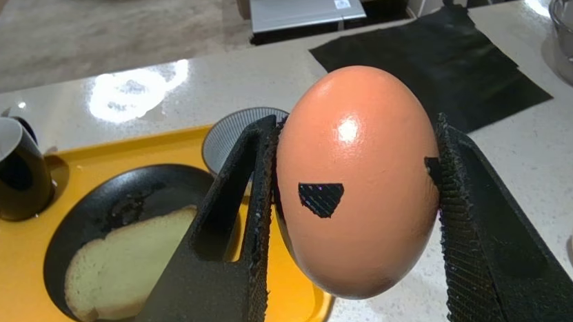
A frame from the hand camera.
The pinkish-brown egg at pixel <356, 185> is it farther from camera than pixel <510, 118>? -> No
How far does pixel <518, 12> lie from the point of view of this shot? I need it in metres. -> 0.718
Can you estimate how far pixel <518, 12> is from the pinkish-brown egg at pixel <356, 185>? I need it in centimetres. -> 77.1
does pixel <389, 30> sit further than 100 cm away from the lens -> No
